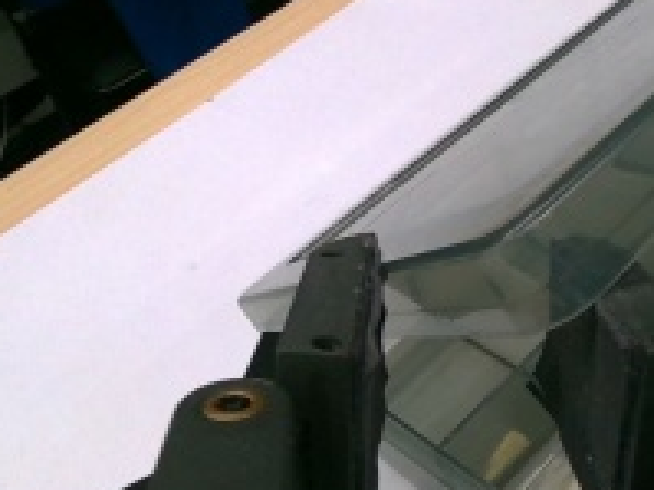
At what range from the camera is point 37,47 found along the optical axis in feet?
3.60

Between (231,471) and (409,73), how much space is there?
312mm

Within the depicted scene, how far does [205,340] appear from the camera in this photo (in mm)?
260

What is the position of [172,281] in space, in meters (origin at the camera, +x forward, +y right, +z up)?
(0.291, -0.060, -0.015)

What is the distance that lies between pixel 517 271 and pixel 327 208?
21.0 centimetres

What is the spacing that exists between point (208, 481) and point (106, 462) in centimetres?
18.6

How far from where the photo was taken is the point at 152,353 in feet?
0.86

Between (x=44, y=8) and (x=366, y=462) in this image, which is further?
(x=44, y=8)

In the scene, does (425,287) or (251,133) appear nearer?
(425,287)

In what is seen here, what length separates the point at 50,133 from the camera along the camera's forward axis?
76.38 inches

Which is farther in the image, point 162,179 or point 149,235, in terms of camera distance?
point 162,179

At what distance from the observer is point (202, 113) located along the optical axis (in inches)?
15.31

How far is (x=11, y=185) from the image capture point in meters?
0.44

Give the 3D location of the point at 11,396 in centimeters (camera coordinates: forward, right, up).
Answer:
(27.0, -11.3, -5.5)

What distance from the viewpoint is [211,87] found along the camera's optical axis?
45.8 centimetres

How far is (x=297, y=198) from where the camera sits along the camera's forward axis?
1.003ft

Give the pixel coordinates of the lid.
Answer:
(609, 149)
